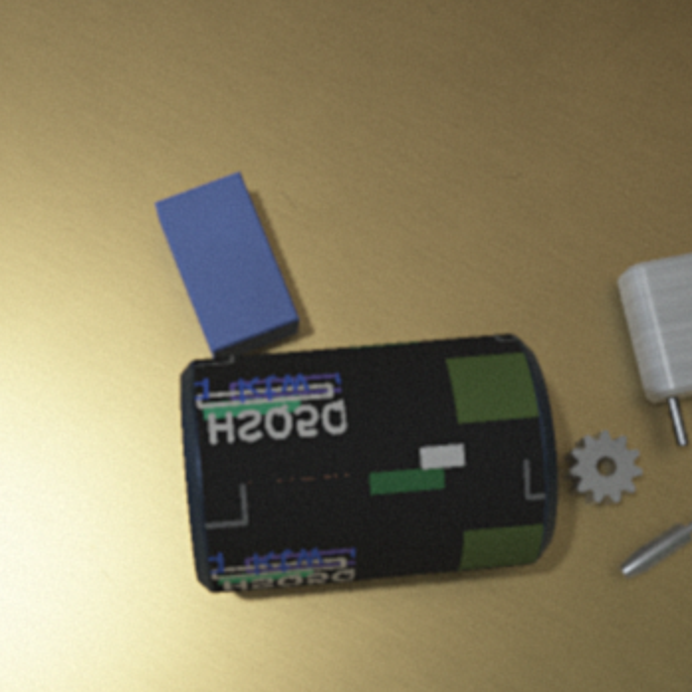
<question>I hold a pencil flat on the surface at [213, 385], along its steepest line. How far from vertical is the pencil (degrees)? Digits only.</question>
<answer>50</answer>
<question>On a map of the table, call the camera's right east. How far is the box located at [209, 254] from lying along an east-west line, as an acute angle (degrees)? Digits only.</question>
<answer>68</answer>
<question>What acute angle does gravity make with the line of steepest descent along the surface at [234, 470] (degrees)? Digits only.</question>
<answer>84</answer>
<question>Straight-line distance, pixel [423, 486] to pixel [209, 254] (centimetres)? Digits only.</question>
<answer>12</answer>
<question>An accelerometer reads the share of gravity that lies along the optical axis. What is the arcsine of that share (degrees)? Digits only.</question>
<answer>78</answer>
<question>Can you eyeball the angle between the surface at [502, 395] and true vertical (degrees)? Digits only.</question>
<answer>70</answer>
